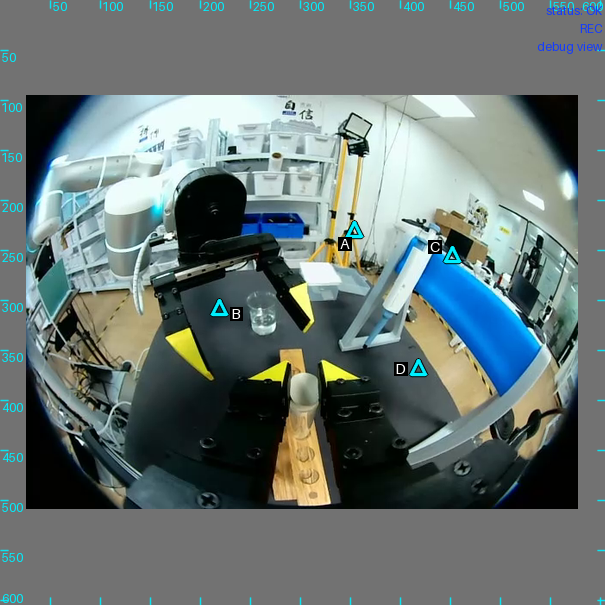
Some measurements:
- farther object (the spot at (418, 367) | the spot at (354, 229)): spot at (354, 229)
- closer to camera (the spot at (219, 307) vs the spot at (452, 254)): spot at (219, 307)
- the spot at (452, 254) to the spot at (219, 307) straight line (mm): 2024
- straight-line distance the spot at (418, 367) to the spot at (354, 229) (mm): 2318
